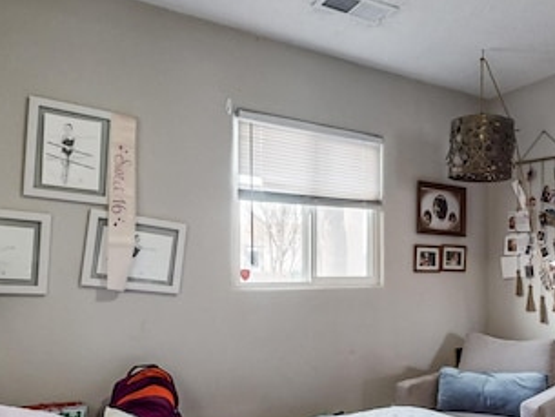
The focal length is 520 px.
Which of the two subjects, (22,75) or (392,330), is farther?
(392,330)

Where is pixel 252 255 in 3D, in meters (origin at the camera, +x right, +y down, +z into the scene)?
(-0.14, 0.29, 3.04)

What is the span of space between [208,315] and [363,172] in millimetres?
1417

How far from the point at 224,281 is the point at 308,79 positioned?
4.41 feet

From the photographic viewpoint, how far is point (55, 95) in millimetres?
2595

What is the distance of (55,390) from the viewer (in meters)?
2.40

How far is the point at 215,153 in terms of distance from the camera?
2.93 meters

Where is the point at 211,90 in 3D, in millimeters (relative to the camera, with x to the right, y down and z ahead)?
(-337, -625, 2969)

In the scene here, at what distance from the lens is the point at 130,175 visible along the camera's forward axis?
2.68 metres

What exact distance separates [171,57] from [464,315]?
2630 mm

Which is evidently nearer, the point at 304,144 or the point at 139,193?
the point at 139,193

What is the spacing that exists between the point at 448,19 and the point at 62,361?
8.50ft

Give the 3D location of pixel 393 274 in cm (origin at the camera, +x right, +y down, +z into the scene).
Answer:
(80, 45, 344)

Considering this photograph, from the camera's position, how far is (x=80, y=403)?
7.88ft

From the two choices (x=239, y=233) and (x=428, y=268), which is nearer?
(x=239, y=233)

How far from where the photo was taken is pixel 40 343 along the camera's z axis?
2410 mm

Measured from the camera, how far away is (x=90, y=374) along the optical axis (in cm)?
248

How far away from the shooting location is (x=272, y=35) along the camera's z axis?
314cm

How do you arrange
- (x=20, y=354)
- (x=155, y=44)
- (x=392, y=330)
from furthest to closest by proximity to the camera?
(x=392, y=330)
(x=155, y=44)
(x=20, y=354)

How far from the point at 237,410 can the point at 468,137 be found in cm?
207

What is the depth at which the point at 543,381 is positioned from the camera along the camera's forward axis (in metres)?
2.83

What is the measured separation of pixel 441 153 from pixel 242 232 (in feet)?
5.47

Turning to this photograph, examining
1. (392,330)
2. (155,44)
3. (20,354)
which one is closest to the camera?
(20,354)
